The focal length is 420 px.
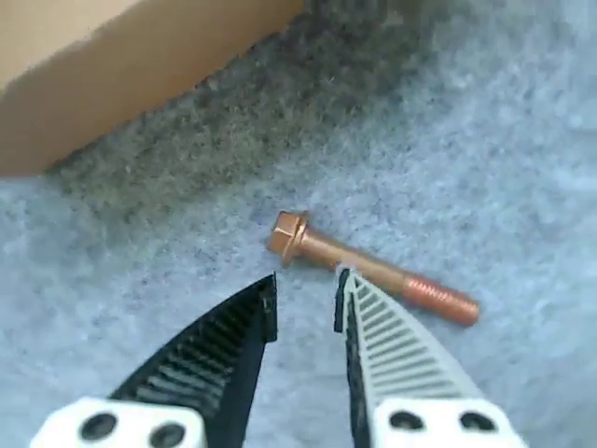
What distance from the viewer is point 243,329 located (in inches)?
4.19

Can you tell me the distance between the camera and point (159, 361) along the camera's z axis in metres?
0.09

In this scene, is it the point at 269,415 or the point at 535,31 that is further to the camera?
the point at 269,415

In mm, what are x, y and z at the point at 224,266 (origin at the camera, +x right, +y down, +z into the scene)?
(-26, 15, 149)

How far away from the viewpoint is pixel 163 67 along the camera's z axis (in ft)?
0.36

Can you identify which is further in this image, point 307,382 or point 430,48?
point 307,382

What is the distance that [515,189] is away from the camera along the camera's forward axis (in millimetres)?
136

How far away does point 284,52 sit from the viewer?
136mm

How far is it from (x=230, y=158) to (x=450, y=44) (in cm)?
7.8

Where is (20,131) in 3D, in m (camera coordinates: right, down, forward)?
(-0.066, -0.022, 0.101)

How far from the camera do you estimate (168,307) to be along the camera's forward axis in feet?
0.50

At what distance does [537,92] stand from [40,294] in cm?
18.4

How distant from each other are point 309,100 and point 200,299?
0.259 feet

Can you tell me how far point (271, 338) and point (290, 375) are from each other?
38 mm

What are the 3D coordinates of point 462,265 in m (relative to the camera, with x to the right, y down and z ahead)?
(0.055, 0.014, 0.142)

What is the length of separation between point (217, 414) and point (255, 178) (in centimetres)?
8.2

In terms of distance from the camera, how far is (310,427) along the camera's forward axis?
15.6 cm

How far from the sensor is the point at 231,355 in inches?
3.80

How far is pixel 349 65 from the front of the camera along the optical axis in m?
0.14

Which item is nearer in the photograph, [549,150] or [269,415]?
[549,150]

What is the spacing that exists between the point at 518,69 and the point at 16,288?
0.19 meters
